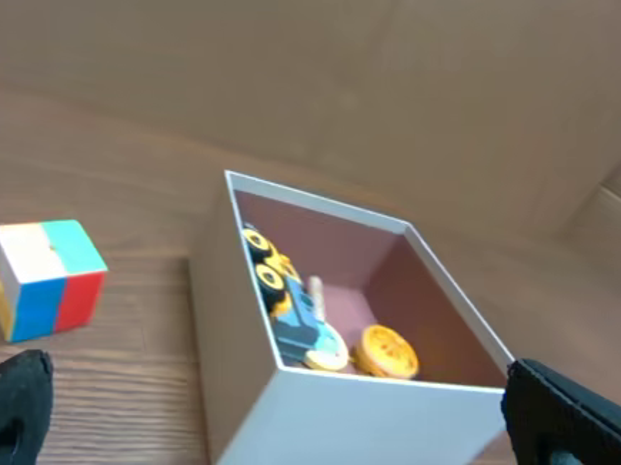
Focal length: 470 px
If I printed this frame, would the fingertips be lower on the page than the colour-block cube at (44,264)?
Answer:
yes
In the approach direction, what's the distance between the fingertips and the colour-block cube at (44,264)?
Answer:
14.8 centimeters
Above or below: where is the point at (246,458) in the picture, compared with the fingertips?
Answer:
below
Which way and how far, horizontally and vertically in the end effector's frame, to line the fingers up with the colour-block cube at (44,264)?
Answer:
left: 13.1 centimeters; down: 7.0 centimeters
